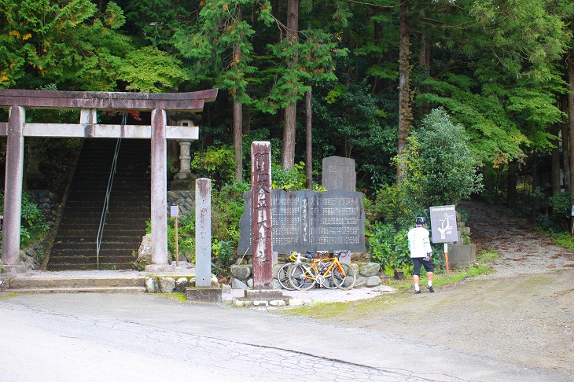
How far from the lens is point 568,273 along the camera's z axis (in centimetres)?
1298

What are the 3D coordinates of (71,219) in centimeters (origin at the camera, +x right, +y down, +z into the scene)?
(-682, 91, 1733)

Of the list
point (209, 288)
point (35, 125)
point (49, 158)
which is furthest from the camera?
point (49, 158)

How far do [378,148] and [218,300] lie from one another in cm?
1137

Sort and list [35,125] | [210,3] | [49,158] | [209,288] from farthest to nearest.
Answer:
[49,158] → [210,3] → [35,125] → [209,288]

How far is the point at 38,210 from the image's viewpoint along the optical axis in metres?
16.2

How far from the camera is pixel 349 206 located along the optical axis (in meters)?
13.9

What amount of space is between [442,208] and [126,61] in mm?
10871

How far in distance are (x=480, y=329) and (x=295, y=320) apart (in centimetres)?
302

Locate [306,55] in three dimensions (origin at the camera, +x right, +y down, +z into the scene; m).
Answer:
(0.63, -4.41, 17.81)

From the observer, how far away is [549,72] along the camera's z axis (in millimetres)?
17906

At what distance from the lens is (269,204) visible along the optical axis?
11539 mm

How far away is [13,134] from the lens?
13.0 metres

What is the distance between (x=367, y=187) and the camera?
2180 centimetres

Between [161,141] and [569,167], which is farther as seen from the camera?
[569,167]

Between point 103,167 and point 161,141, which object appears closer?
point 161,141

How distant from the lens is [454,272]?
14438mm

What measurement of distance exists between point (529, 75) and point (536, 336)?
12223 mm

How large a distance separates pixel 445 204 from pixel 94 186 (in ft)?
38.8

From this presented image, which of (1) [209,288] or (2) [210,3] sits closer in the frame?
(1) [209,288]

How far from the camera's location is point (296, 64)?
17.8 meters

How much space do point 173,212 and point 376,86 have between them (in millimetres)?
12899

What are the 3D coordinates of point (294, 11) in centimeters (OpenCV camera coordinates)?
(25, -603, 1839)
